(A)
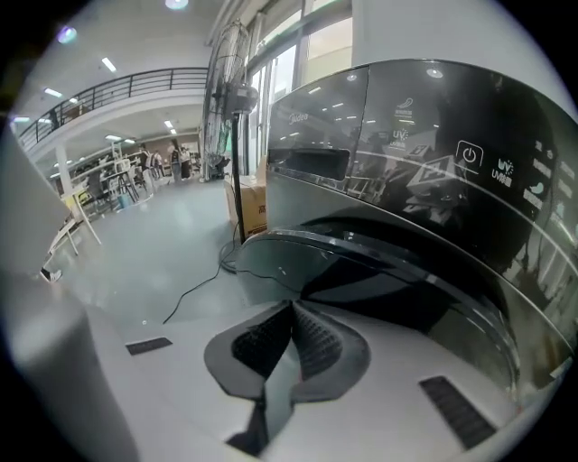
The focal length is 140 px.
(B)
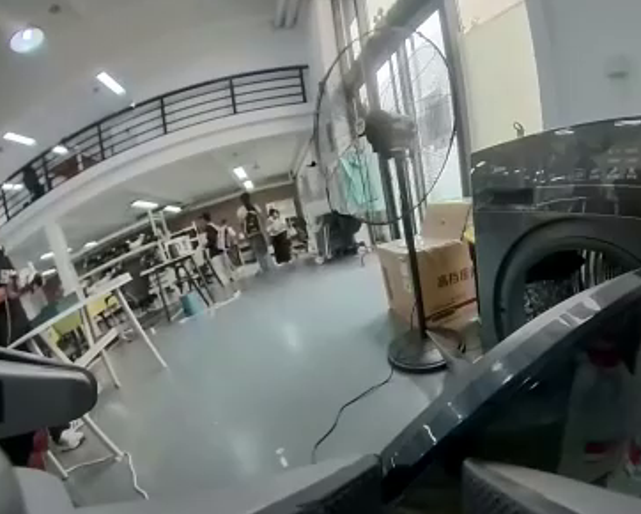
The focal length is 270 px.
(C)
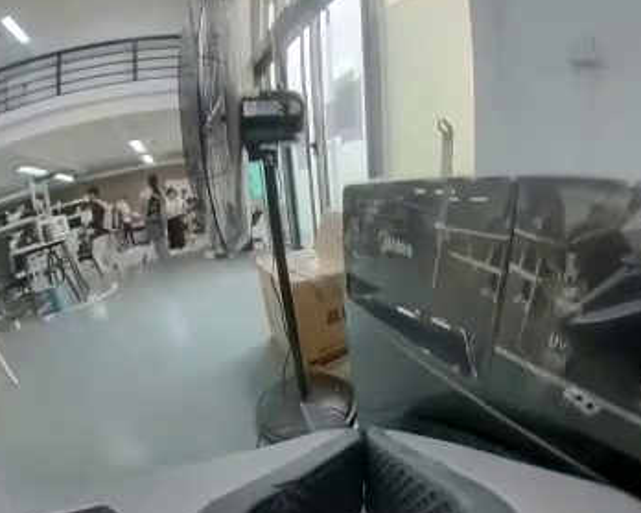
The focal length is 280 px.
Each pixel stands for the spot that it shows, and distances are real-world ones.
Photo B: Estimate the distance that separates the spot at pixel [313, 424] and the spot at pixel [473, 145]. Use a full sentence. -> The distance separating the spot at pixel [313, 424] and the spot at pixel [473, 145] is roughly 2207 millimeters.
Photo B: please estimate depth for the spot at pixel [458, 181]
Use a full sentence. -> The camera is separated from the spot at pixel [458, 181] by 2163 millimeters.
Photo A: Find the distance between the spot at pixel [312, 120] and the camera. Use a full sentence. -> The distance from the camera to the spot at pixel [312, 120] comes out to 140 millimeters.
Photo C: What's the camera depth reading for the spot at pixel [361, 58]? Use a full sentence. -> Judging by eye, the spot at pixel [361, 58] is 1762 millimeters from the camera.
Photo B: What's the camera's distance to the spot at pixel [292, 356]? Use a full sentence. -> Seen from the camera, the spot at pixel [292, 356] lies at a depth of 1746 millimeters.
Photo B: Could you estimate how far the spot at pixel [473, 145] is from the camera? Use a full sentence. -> The estimated depth of the spot at pixel [473, 145] from the camera is 1896 millimeters.
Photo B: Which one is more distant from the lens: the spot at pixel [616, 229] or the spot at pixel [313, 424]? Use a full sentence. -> Looking at the spot at pixel [616, 229] and the spot at pixel [313, 424], the one further back is the spot at pixel [313, 424].
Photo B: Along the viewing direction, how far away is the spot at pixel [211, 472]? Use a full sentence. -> The photo places the spot at pixel [211, 472] at a depth of 957 millimeters.
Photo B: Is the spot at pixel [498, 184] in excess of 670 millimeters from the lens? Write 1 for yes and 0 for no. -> 0
